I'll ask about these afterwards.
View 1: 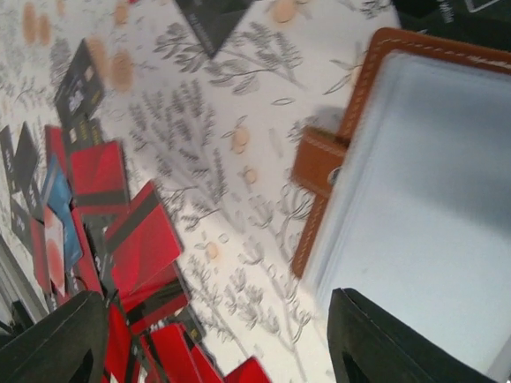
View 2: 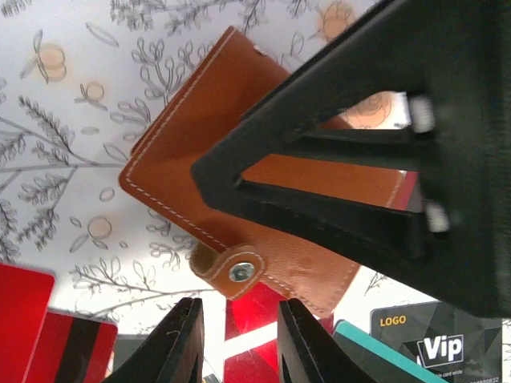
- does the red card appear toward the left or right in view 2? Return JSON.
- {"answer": "left"}
